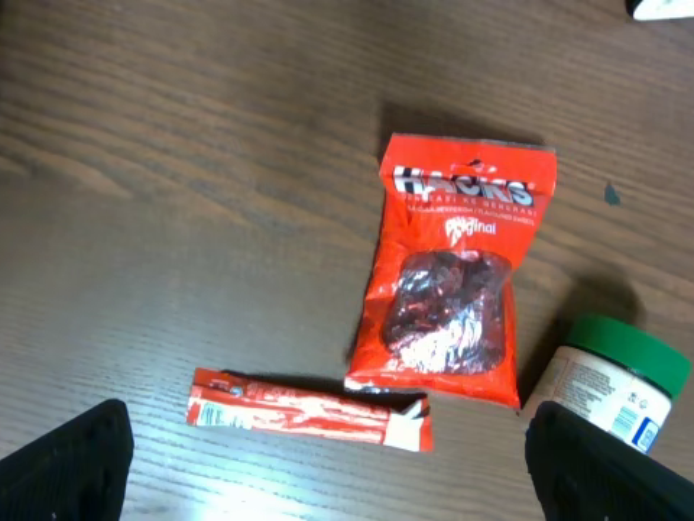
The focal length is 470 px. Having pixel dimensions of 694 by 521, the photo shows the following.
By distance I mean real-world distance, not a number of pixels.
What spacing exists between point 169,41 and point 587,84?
27.8 cm

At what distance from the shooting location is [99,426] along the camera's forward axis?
3.35 inches

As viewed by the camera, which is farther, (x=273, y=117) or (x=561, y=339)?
(x=561, y=339)

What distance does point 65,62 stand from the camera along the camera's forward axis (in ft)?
0.880

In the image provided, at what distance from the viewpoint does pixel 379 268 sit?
295 millimetres

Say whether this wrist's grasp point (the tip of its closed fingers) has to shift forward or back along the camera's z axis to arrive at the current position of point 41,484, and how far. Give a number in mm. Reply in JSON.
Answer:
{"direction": "back", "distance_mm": 28}

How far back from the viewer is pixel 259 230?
0.954 ft

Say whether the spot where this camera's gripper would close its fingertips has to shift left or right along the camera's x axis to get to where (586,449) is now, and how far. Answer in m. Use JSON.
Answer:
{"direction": "right", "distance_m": 0.044}

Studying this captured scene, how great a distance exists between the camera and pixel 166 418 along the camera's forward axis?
283 millimetres

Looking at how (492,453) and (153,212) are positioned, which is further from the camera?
(492,453)

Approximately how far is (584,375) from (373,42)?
0.240 metres

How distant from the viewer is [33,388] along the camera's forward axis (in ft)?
0.882

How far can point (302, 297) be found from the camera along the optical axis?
29.6 centimetres

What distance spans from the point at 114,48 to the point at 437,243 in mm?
226

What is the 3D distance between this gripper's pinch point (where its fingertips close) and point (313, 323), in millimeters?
203

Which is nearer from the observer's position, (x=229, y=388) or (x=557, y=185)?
(x=229, y=388)

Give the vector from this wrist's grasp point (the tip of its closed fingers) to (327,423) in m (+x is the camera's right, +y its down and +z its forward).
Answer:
(-0.007, 0.067, 0.196)

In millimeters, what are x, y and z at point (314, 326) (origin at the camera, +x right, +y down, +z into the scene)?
(-21, 42, 298)

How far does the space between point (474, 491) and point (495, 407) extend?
0.192 feet

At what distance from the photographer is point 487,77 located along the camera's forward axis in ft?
1.035

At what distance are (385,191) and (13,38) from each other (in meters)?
0.239

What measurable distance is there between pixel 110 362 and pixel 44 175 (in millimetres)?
117

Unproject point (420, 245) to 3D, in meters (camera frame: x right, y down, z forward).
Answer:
(0.044, -0.009, 0.286)

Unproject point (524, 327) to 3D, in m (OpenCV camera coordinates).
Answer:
(0.120, 0.046, 0.324)

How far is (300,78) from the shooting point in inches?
11.55
